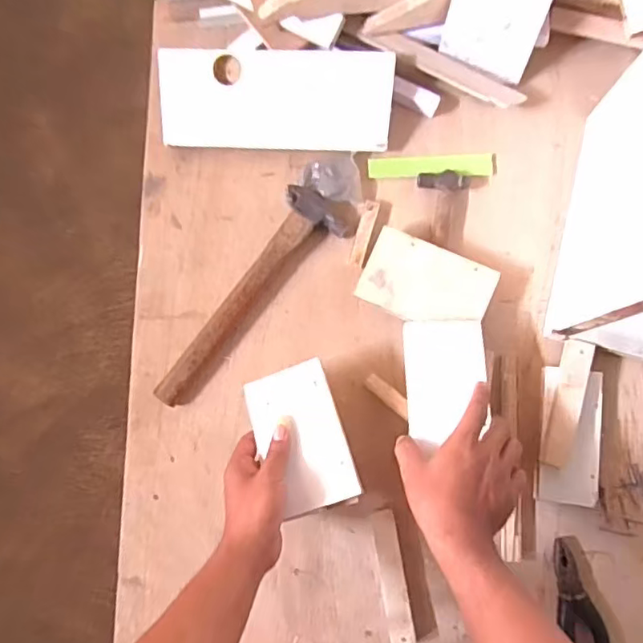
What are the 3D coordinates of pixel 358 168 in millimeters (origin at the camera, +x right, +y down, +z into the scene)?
(46, -189, 688)

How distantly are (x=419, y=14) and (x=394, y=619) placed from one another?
2.256 feet

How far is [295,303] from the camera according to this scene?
2.230ft

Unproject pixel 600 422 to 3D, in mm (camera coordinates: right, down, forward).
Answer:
(311, 113, 619)

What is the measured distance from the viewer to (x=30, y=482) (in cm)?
131.9

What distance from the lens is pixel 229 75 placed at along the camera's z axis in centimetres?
68.0

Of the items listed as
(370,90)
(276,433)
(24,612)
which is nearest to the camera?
(276,433)

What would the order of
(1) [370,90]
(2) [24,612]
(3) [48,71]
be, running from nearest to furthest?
(1) [370,90] < (2) [24,612] < (3) [48,71]

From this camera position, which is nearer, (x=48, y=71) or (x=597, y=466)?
(x=597, y=466)

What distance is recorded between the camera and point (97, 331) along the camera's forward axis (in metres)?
1.389

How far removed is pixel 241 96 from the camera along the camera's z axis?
0.690 m

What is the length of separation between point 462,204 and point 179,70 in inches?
15.00

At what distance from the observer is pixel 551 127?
69.6 centimetres

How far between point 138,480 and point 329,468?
237 mm

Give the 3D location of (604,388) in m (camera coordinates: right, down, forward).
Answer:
(0.329, 0.078, 0.644)

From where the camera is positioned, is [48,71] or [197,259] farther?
[48,71]

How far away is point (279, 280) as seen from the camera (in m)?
0.677

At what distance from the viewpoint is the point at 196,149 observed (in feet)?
2.314

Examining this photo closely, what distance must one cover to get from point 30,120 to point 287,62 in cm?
104.8

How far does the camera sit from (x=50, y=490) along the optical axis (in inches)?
51.98

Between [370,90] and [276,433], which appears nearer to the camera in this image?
[276,433]

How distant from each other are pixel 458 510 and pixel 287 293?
32.0 cm

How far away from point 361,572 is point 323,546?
0.050 metres
